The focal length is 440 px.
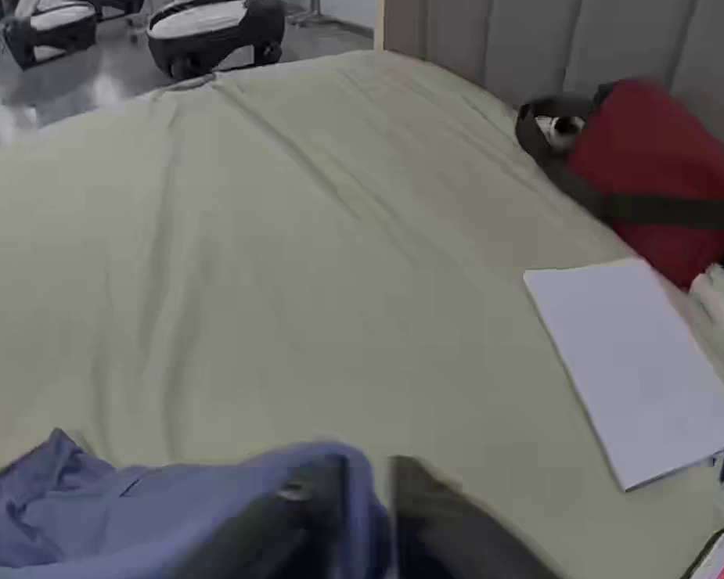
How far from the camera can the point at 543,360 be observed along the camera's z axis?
1.120 feet

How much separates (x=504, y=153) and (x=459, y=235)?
0.638 feet

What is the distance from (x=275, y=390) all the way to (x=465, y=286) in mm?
191

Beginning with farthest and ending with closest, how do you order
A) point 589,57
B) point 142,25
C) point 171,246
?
point 142,25 → point 589,57 → point 171,246

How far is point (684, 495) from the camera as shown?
0.830 ft

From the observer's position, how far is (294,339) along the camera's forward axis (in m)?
0.350

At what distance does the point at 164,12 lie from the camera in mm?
1912

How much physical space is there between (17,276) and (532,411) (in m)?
0.506

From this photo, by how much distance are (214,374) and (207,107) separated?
1.722 feet

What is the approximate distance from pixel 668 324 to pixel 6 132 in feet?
8.813

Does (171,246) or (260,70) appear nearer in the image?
(171,246)

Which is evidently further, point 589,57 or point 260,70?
point 260,70

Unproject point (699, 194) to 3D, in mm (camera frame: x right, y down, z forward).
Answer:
(334, -90, 352)

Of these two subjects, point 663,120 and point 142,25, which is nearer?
point 663,120

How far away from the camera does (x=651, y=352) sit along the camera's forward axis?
33.9 cm

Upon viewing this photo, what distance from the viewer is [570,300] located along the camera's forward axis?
38.2cm

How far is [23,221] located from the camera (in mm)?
447

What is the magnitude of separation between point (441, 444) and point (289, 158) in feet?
1.303

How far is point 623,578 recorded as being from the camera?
0.718ft

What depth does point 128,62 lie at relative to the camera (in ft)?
7.617

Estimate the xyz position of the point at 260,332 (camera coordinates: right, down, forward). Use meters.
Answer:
(-0.082, 0.035, 0.352)

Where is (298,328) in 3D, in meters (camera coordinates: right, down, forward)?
(-0.051, 0.031, 0.356)

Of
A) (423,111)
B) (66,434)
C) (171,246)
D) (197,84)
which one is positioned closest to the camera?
(66,434)
